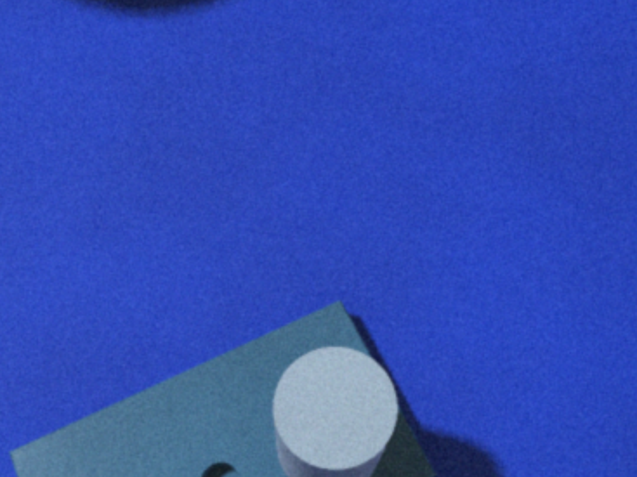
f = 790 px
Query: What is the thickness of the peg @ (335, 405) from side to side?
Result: 1.0 inches.
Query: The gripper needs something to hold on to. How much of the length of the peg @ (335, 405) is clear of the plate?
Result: 1.3 inches.
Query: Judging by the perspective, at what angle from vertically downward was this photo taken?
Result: 27 deg.
